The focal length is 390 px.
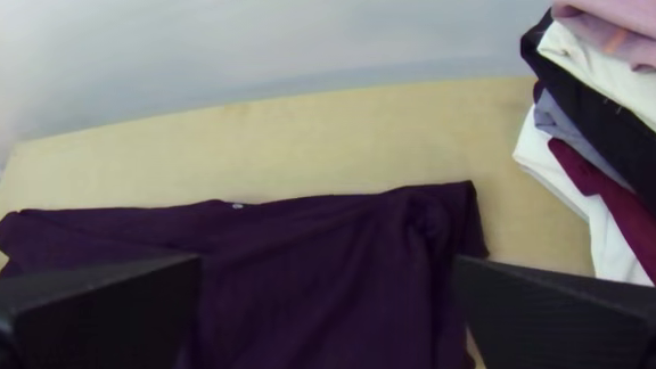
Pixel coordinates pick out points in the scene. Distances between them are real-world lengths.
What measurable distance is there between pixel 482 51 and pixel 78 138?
620 mm

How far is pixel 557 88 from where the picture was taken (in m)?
0.219

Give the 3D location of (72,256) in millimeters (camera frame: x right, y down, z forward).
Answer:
(-323, 95, 413)

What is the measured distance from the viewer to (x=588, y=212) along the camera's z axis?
247 mm

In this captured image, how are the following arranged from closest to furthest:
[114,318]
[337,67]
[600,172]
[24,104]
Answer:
[114,318] < [600,172] < [337,67] < [24,104]

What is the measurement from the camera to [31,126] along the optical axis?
0.695m

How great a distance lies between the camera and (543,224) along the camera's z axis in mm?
282

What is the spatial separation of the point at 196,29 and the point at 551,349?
0.508m

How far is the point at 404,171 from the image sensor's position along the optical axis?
34.5 centimetres

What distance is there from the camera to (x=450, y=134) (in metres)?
0.349

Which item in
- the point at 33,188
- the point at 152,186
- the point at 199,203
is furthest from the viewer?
the point at 33,188

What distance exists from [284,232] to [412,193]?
0.117 m

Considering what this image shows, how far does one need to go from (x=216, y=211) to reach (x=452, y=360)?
0.252m

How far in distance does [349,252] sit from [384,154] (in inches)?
4.03

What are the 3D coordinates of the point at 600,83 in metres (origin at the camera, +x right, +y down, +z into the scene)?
(0.153, -0.055, 0.175)

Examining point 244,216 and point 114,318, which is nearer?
point 114,318

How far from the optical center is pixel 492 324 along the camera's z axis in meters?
0.084

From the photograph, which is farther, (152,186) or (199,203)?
(152,186)

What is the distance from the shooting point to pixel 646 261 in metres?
0.197

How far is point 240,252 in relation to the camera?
1.123 feet

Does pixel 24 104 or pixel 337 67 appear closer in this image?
pixel 337 67

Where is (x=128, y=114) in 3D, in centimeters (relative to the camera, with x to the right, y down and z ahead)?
(-35.9, -12.2, 63.0)

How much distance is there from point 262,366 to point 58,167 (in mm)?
489
